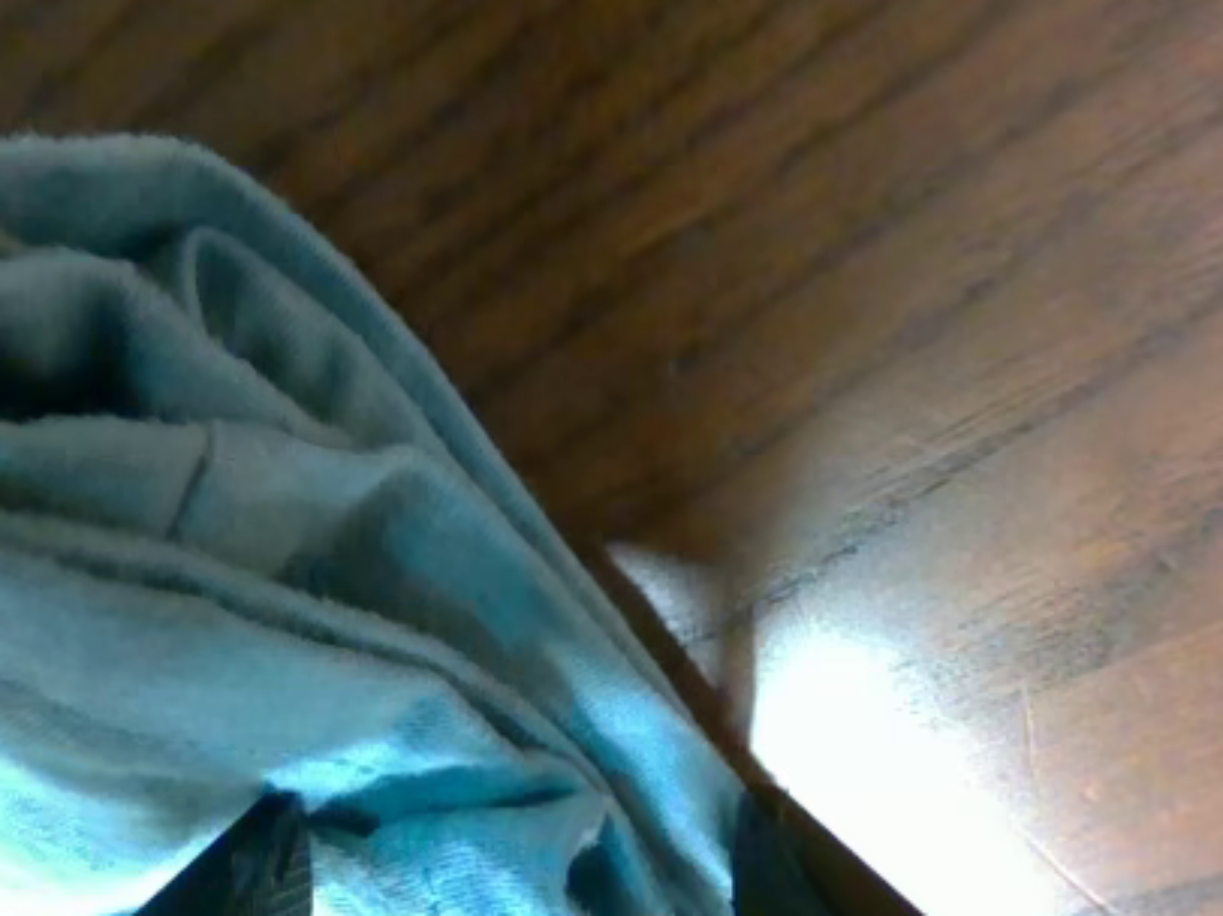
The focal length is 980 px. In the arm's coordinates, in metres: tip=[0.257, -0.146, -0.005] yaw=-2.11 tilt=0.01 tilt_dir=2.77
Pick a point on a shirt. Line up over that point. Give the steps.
Shirt: pixel (16, 369)
Where the gripper would land: (513, 870)
Offset right in the image ≈ -0.035 m
Offset up in the image ≈ 0.051 m
Image right, in the arm's axes = (cos(yaw), sin(yaw)) = (cos(-2.11), sin(-2.11)) = (-0.513, -0.858)
Image up, in the arm's axes = (-sin(yaw), cos(yaw)) = (0.858, -0.513)
Move = offset right · image right + offset up · image up = -0.035 · (-0.513, -0.858) + 0.051 · (0.858, -0.513) = (0.062, 0.004) m
Goal = tip + move = (0.257, -0.146) + (0.062, 0.004) = (0.319, -0.142) m
Distance to move = √(0.062² + 0.004²) = 0.062 m
Lined up to begin with (within 0.02 m)? 0.062 ≥ 0.02, so no
